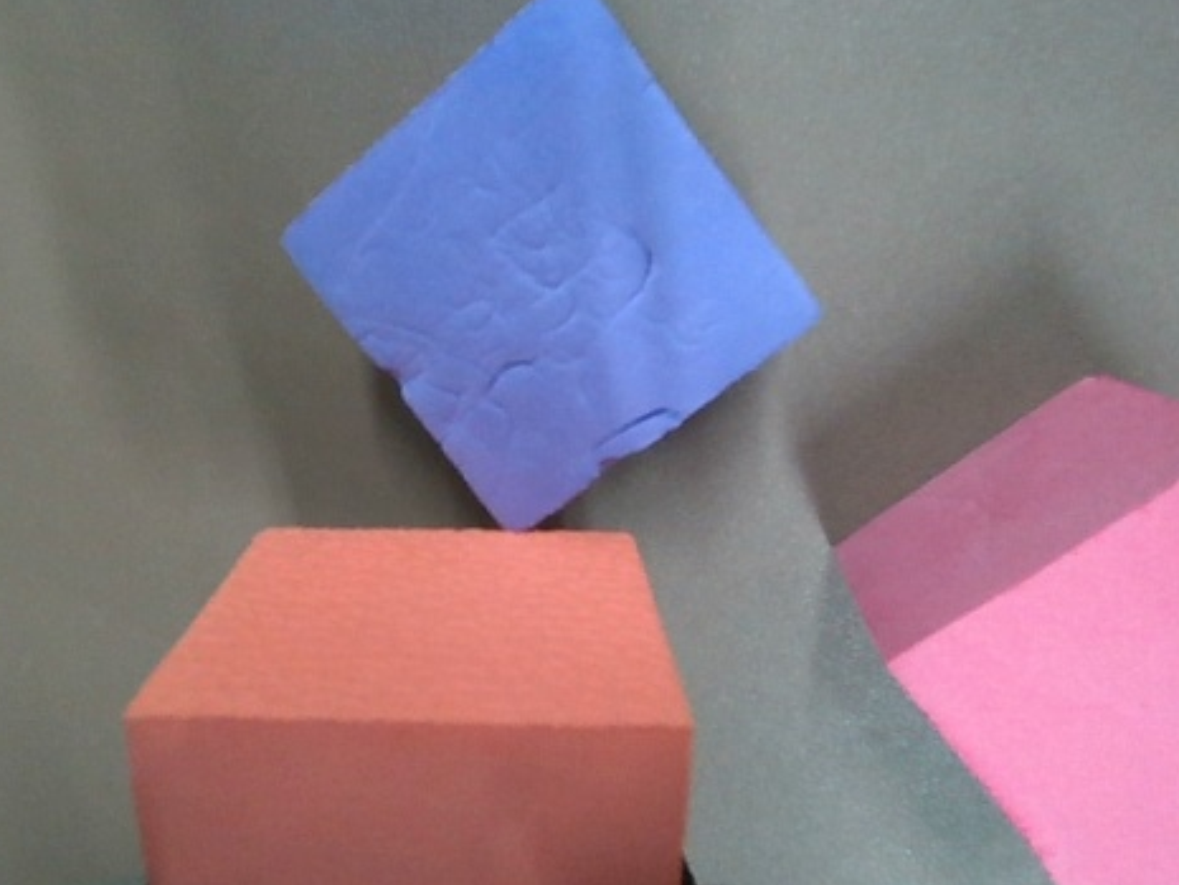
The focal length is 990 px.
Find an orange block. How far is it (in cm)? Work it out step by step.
Position in the image: (412, 741)
Endpoints: (138, 810), (685, 810)
Size in the image = 685 - 138 = 547 px
Actual size ≈ 5.7 cm
Depth = focal length × actual size / size in the image = 990 × 5.7 / 547 = 10.3 cm
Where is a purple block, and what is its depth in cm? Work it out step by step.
Position in the image: (536, 252)
Endpoints: (426, 101), (671, 428)
Size in the image = √((671 - 426)² + (428 - 101)²) = 409 px
Actual size ≈ 6.0 cm
Depth = focal length × actual size / size in the image = 990 × 6.0 / 409 = 14.5 cm
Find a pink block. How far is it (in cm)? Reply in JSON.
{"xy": [1083, 597], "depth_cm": 14.1}
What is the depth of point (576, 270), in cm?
14.5
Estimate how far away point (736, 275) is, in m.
0.141
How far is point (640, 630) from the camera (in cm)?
12.0
